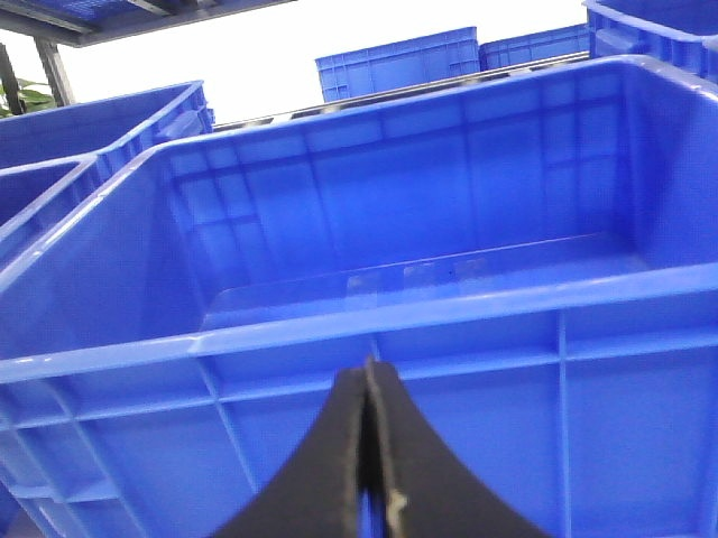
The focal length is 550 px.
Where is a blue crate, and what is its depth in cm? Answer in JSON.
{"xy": [444, 55], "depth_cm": 145.0}
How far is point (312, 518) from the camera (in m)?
0.065
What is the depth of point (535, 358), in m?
0.210
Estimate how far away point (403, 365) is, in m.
0.215
